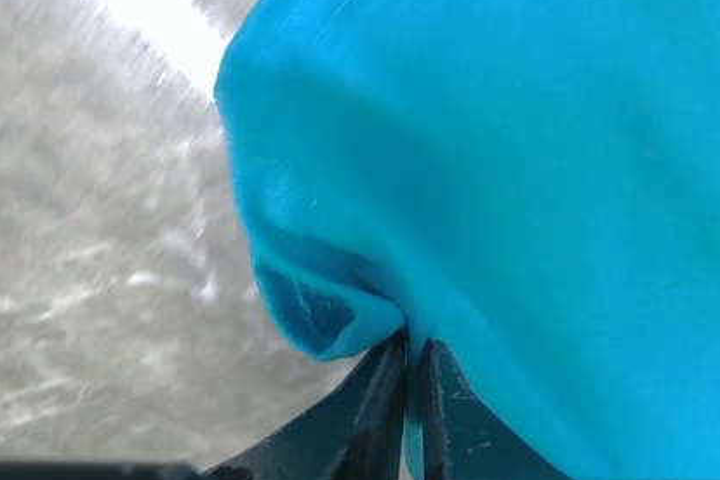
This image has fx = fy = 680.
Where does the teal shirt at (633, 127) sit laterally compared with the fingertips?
Best guess: 2.3 in to the right.
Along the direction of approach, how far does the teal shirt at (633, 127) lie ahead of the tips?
About 2.6 in, forward only.
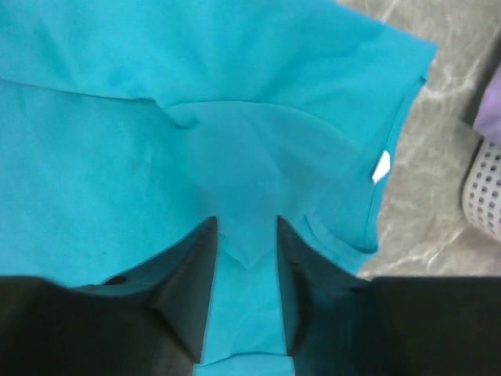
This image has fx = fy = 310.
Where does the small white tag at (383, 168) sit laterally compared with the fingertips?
Best guess: 4.8 in to the right.
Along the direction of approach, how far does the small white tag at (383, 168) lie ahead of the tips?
About 4.4 in, forward only.
